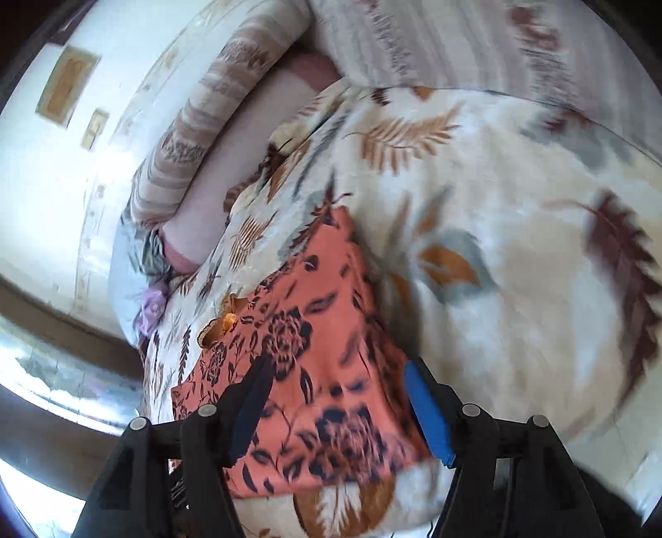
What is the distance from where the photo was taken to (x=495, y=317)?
0.14 metres

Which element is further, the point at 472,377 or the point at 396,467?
the point at 472,377

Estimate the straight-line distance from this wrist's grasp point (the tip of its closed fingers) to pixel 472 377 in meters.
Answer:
0.09

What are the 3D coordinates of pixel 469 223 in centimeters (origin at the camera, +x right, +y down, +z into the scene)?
(10.5, -5.2, 17.3)

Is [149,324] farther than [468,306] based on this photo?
Yes

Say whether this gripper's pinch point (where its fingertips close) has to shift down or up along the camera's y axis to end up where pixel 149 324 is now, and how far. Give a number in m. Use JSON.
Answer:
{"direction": "down", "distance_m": 0.090}

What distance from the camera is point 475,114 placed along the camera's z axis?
20.7cm

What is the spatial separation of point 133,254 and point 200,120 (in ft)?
2.00

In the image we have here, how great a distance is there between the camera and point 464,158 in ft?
0.65

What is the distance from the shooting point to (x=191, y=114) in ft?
1.37

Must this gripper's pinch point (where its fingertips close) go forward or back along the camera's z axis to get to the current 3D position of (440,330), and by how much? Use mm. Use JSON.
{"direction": "forward", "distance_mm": 33}

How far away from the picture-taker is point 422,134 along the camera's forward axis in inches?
10.14

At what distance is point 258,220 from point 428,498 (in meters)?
0.53

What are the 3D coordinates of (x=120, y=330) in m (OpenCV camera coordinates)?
(-1.328, 0.251, 1.138)

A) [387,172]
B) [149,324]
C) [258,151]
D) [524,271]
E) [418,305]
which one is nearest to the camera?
[524,271]

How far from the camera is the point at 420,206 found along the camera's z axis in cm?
21.5

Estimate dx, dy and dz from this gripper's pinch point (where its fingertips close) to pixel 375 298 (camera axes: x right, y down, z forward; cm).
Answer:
(3.4, -2.9, 8.5)

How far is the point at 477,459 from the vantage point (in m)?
0.05

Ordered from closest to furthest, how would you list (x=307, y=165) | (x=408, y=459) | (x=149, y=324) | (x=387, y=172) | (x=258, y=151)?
(x=408, y=459)
(x=387, y=172)
(x=307, y=165)
(x=258, y=151)
(x=149, y=324)

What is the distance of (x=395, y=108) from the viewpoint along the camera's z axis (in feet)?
1.05

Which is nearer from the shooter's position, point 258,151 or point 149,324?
point 258,151

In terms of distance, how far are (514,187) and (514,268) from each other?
2.96 inches

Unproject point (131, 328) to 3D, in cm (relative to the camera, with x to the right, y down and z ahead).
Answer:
(-92.4, 17.3, 87.1)

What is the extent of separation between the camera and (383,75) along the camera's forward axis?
1.066 feet

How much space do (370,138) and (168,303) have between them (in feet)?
2.78

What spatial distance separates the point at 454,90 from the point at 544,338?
0.34 metres

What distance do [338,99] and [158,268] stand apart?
79.8 centimetres
